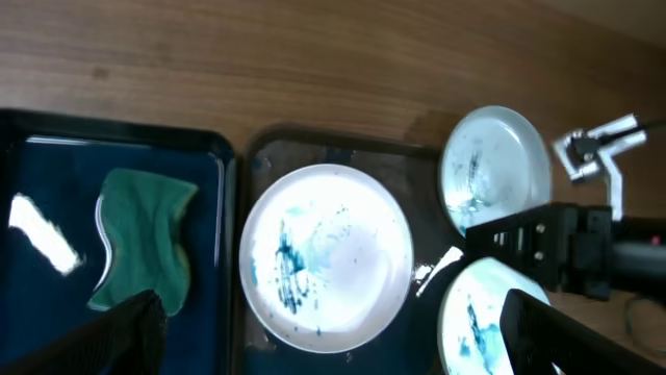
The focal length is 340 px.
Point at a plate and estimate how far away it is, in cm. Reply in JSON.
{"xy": [327, 259], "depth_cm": 35.4}
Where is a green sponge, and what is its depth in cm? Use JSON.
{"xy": [144, 199], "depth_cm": 27.2}
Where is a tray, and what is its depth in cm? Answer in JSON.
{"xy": [289, 147], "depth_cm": 36.0}
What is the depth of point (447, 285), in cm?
40.9
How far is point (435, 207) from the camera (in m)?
0.420
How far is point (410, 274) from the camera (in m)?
0.372
